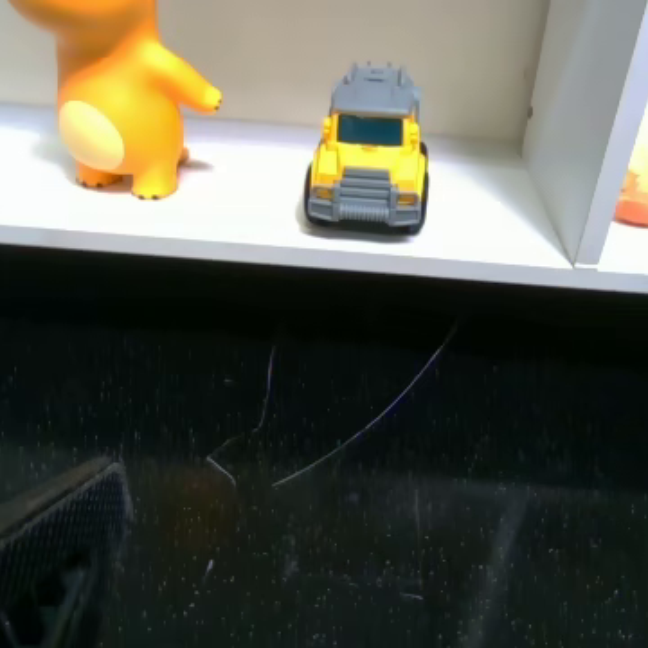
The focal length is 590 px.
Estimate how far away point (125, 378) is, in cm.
34.1
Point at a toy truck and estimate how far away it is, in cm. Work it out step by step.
Position in the image: (368, 180)
Opposite edges: (321, 143), (427, 152)
Size in pixels = √((427 - 321)² + (152 - 143)²) = 106 px
Real size ≈ 5.3 cm
Depth = focal length × real size / size in pixels = 590 × 5.3 / 106 = 29.5 cm
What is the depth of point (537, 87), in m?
0.394
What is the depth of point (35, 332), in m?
0.371
